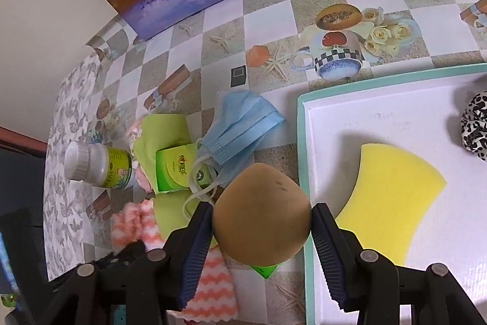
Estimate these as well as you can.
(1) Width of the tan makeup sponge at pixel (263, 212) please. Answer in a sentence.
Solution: The width across the tan makeup sponge at pixel (263, 212) works out to 4.5 centimetres.
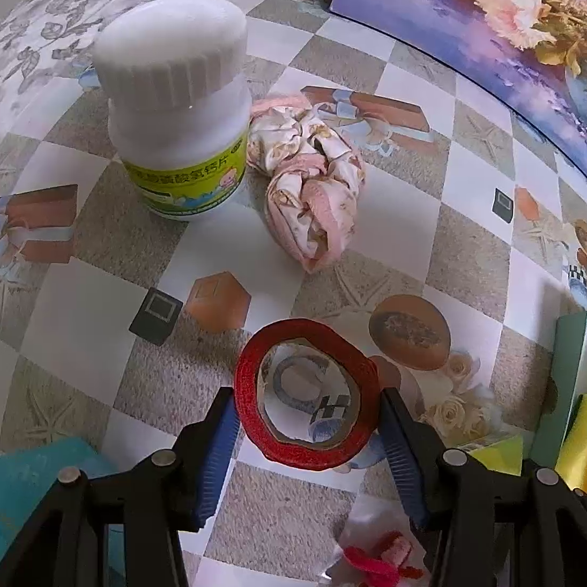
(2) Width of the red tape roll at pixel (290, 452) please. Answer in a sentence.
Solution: The width across the red tape roll at pixel (290, 452) works out to 5.1 centimetres.
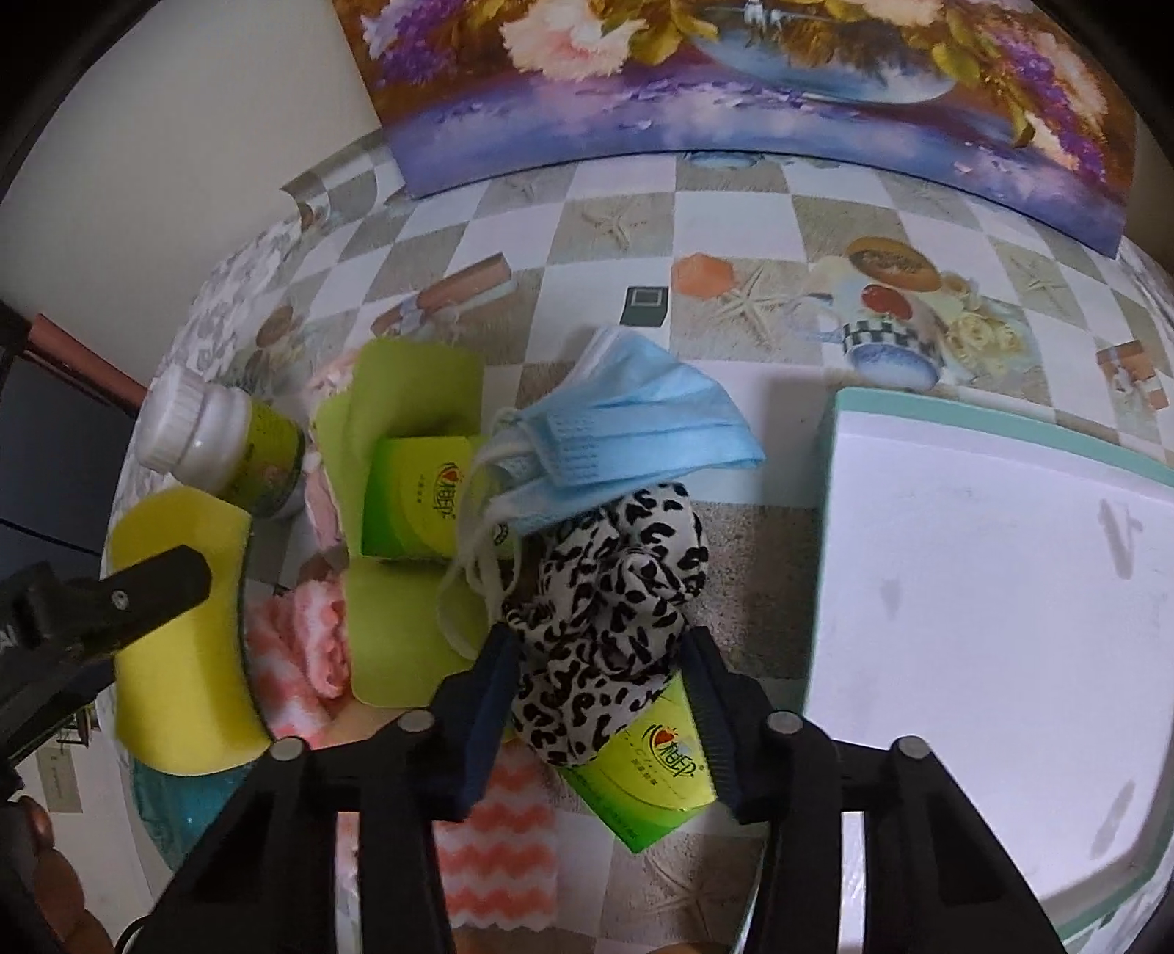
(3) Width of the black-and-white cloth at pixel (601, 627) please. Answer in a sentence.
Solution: The width across the black-and-white cloth at pixel (601, 627) works out to 4.1 centimetres.
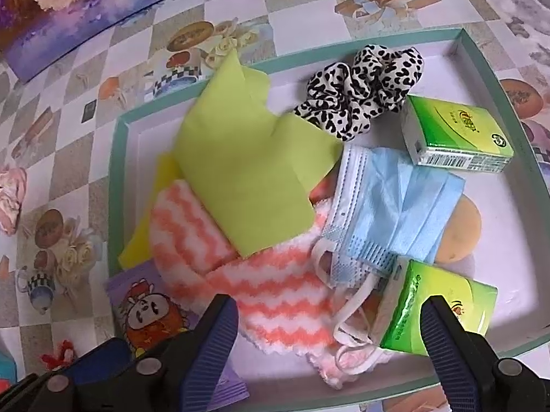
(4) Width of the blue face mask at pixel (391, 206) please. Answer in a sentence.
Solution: The width across the blue face mask at pixel (391, 206) works out to 6.3 centimetres.
